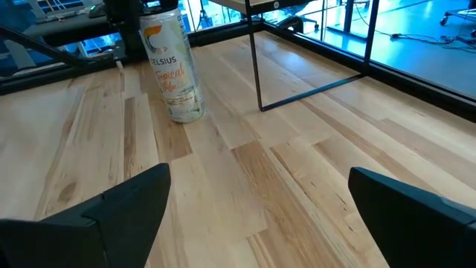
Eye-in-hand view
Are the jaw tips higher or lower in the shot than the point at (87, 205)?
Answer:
higher
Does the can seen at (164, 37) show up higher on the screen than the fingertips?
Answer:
yes
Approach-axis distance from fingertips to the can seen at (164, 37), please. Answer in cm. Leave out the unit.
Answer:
22.0
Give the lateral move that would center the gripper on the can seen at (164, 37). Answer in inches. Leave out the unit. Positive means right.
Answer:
-4.1
